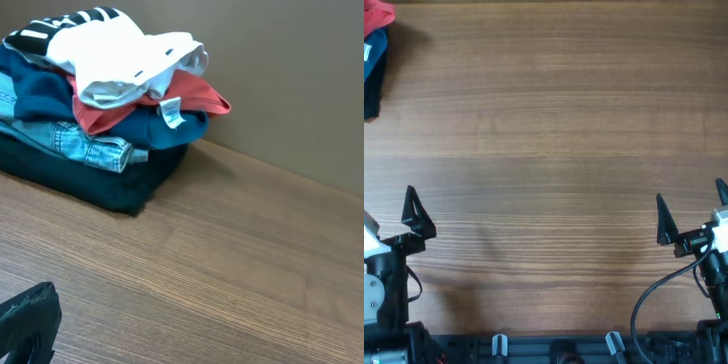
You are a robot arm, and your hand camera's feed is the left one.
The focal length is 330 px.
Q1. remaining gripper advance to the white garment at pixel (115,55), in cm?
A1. 33.1

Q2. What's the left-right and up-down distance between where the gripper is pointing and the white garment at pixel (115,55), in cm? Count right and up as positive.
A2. [-12.2, +3.7]

